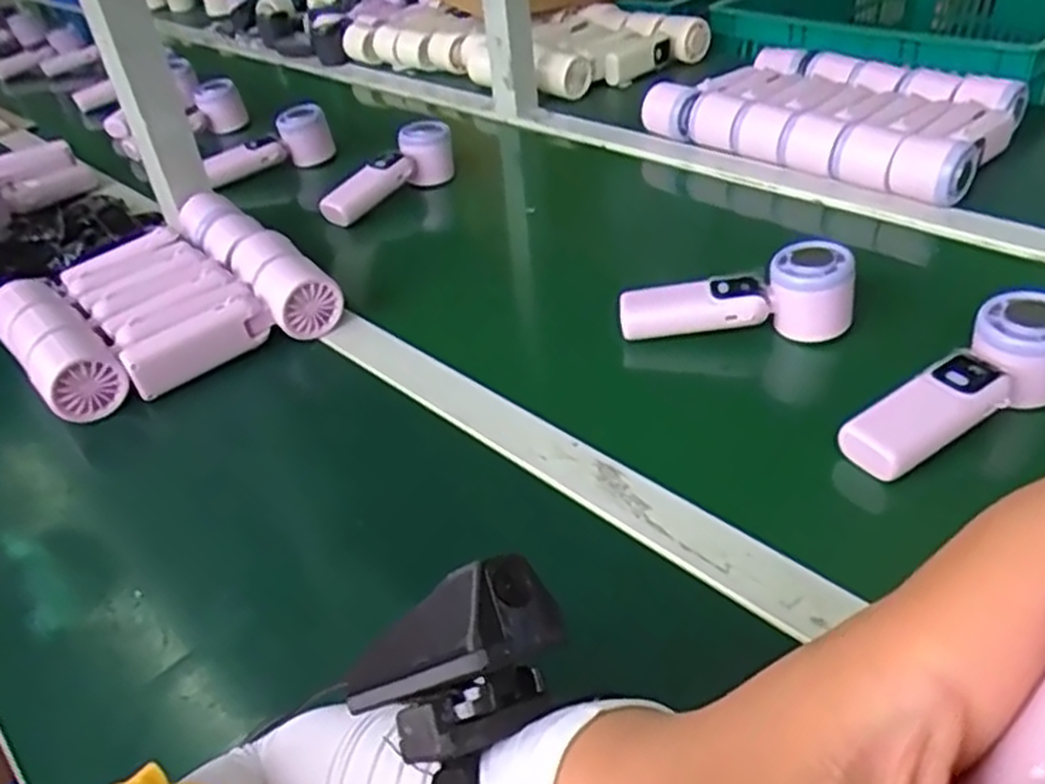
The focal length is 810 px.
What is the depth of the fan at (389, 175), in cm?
85.9
